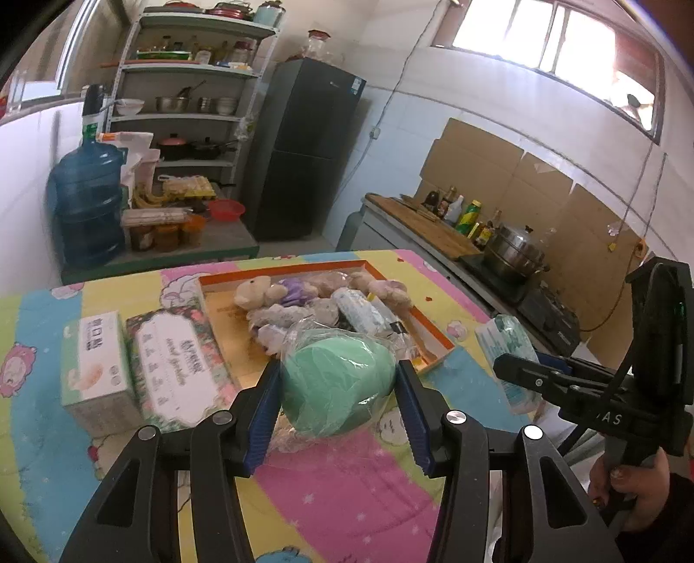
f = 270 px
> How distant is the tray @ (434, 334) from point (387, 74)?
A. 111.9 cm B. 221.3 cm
B
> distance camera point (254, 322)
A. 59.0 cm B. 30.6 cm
B
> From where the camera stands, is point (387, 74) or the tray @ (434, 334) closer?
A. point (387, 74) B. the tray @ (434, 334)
B
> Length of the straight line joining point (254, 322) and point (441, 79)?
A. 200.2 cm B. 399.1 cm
A
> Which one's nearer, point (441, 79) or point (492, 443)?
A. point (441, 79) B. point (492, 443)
B
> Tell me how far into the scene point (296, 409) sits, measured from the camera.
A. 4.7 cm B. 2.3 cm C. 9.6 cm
C
